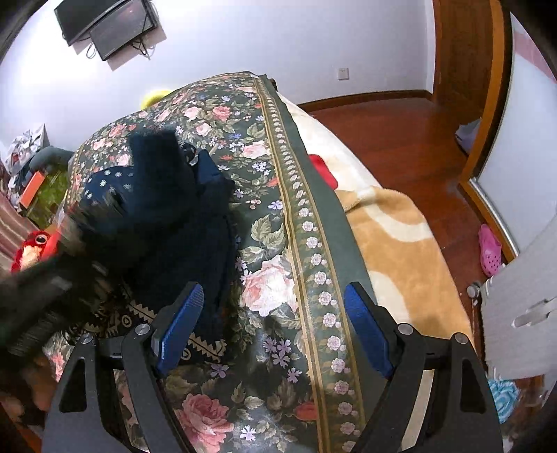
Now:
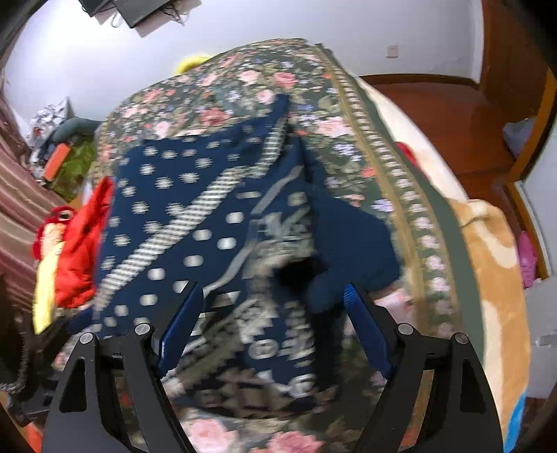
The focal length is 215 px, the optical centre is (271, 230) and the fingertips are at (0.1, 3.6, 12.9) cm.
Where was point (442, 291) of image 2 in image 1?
[319, 264]
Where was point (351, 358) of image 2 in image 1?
[244, 326]
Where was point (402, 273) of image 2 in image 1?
[284, 253]
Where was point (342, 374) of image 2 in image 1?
[240, 341]
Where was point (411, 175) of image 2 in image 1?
[303, 177]
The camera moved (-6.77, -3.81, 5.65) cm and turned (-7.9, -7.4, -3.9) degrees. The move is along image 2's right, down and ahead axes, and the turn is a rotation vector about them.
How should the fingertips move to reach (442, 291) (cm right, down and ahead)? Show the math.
Match in image 1: (319, 264)
Lens distortion: too large to triangulate
Depth by eye ≈ 12.1 cm
Right of the camera ≈ 13.2 cm
Down from the camera ≈ 4.7 cm
Offset = (right, down, depth) - fingertips = (13.2, 4.7, 12.1) - (0.1, 3.6, 12.9) = (13.1, 1.1, -0.8) cm
Is that point where the fingertips would close? no
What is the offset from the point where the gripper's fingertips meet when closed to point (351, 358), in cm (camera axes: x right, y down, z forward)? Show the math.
Match in image 1: (244, 326)
Lens distortion: too large to triangulate
Depth by eye ≈ 13.7 cm
Right of the camera ≈ 6.2 cm
Down from the camera ≈ 10.0 cm
Offset = (right, down, depth) - fingertips = (6.2, 10.0, 13.7) - (0.1, 3.6, 12.9) = (6.1, 6.4, 0.8) cm
Is that point where the fingertips would close? no
